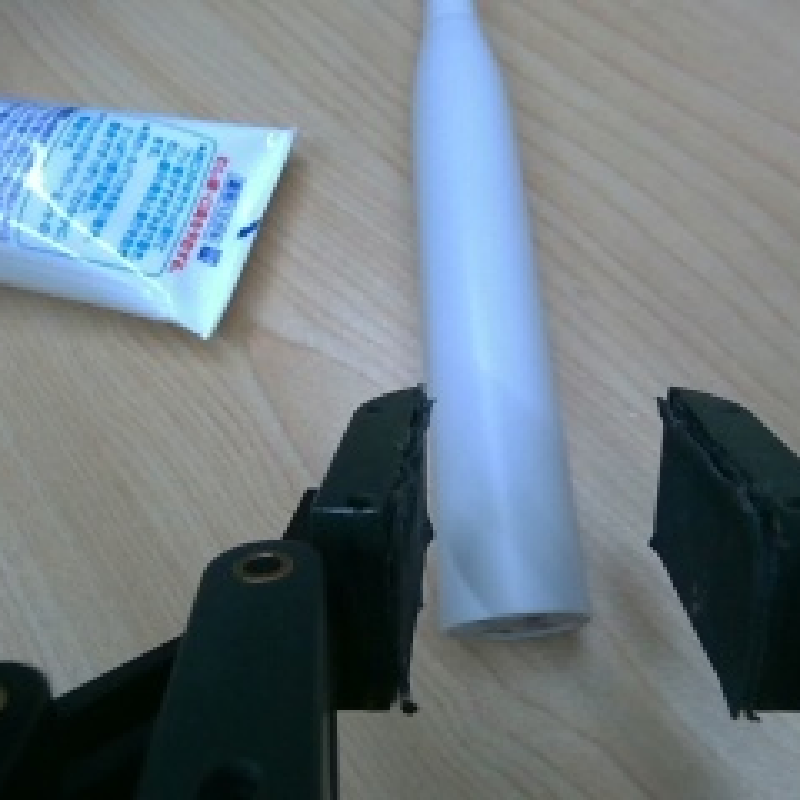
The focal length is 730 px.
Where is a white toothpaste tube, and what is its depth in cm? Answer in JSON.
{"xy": [91, 208], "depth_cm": 16.1}
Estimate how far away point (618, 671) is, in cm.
12.9
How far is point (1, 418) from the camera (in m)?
0.160
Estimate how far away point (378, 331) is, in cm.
16.4
